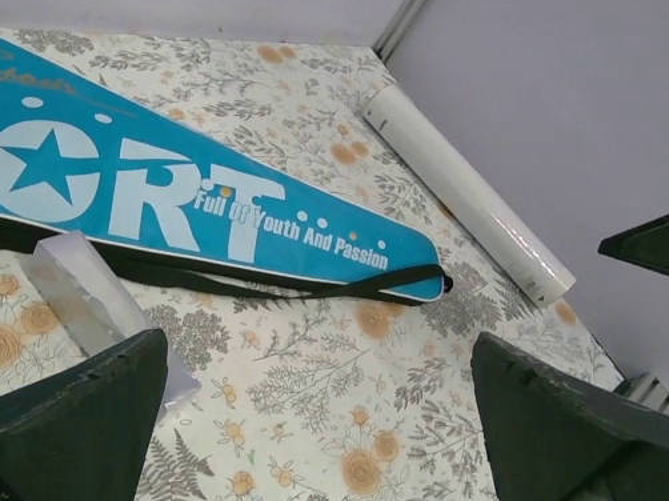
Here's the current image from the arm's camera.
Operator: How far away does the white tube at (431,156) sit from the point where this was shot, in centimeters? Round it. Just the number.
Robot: 75
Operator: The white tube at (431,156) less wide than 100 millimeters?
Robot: Yes.
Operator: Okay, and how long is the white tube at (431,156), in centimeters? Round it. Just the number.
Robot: 39
